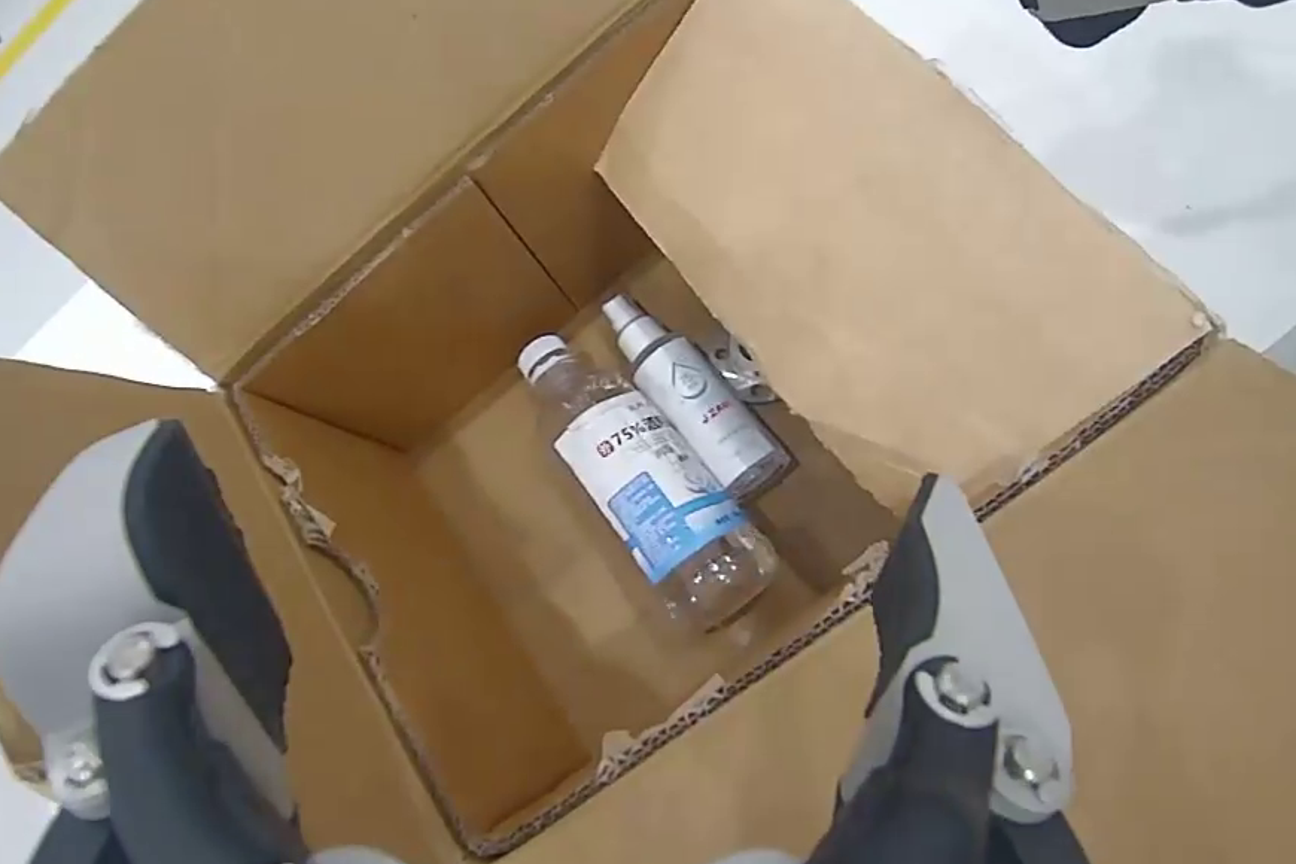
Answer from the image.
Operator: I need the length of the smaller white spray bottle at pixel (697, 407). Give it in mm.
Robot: 141 mm
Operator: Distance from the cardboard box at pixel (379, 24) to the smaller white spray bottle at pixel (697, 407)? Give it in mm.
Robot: 229 mm
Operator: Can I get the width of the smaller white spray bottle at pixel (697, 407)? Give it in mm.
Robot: 38 mm
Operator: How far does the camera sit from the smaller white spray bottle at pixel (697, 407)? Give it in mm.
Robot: 373 mm
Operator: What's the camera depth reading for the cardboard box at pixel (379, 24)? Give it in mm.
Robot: 287 mm
